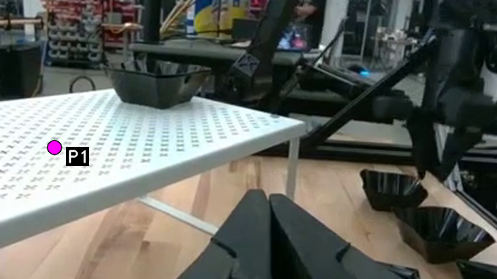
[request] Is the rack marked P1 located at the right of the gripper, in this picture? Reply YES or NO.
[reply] NO
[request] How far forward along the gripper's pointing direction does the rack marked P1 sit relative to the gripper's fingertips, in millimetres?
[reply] 163 millimeters
